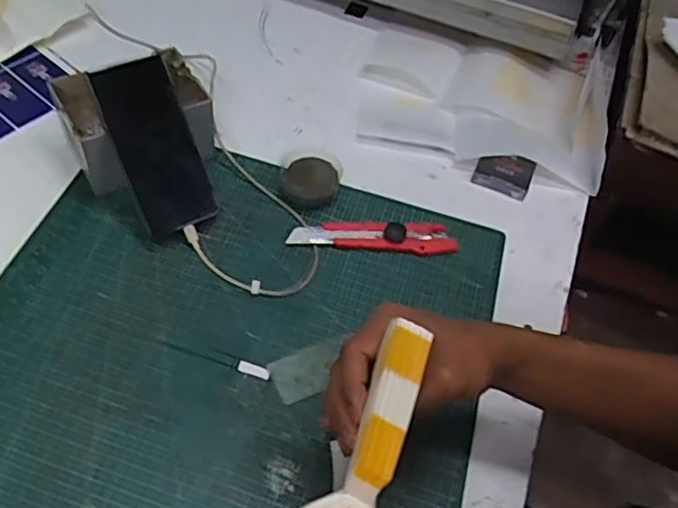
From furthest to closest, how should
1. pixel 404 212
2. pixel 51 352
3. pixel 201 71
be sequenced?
pixel 201 71, pixel 404 212, pixel 51 352

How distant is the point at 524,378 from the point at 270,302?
24.3 cm

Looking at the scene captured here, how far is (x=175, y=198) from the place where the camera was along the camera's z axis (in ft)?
1.962

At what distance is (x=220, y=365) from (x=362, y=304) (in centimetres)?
14.6

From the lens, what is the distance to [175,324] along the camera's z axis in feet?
1.797

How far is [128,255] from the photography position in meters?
0.587

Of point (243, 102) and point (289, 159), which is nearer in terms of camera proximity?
point (289, 159)

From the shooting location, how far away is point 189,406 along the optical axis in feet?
1.659

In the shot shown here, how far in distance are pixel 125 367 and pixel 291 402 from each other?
0.479 ft

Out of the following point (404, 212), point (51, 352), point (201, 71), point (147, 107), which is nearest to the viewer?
point (51, 352)

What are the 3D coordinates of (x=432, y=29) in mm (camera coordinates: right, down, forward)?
(125, -303, 840)

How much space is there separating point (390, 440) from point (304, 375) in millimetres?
220

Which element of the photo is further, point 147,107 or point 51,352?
point 147,107

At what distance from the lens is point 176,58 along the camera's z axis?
65.9 cm

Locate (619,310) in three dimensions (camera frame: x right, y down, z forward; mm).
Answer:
(607, 124, 1377)

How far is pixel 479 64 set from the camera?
853 millimetres

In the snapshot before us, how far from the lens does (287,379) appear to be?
1.729 feet

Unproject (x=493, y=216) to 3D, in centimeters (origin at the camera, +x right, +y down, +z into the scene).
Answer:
(16.6, -4.1, 67.7)

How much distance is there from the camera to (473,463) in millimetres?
512

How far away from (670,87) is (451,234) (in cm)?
28.6

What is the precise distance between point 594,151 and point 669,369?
1.300 feet

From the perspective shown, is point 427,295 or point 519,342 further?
point 427,295

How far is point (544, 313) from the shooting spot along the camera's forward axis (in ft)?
2.020
